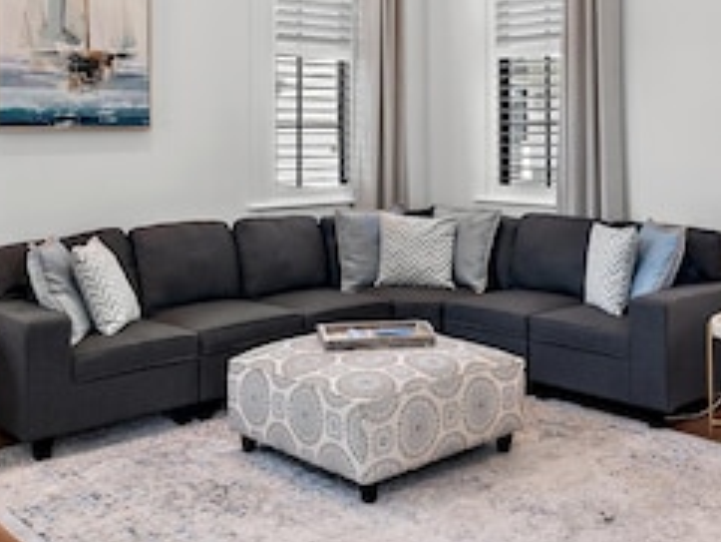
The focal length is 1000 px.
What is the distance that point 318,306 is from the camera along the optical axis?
530 centimetres

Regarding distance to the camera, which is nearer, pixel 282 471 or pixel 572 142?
pixel 282 471

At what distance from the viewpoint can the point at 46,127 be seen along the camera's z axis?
5.19 metres

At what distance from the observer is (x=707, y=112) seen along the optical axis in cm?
525

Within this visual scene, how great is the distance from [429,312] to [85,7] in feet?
8.05

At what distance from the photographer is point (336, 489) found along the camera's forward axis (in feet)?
13.0

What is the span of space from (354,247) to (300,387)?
1955mm

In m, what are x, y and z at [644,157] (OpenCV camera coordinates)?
(1.64, -0.66, 5.59)

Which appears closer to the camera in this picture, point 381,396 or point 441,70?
point 381,396

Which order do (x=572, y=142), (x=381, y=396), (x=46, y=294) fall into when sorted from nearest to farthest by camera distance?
1. (x=381, y=396)
2. (x=46, y=294)
3. (x=572, y=142)

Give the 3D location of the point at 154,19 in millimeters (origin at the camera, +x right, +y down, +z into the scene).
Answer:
(-1142, -1406, 5519)

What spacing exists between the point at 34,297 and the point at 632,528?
2.81 metres

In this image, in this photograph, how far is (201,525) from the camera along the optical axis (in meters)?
3.65

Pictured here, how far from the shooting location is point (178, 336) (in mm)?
4718

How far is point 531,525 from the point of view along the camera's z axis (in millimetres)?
3551

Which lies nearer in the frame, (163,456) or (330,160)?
(163,456)

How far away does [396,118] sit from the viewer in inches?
256

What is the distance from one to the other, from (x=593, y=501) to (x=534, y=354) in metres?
1.43

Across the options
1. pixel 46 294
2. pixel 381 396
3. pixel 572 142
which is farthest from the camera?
pixel 572 142

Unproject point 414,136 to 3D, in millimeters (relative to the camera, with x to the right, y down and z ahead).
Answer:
(378, -934, 6787)

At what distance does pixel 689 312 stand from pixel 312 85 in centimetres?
284

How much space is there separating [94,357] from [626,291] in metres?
2.52

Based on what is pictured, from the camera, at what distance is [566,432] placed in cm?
458
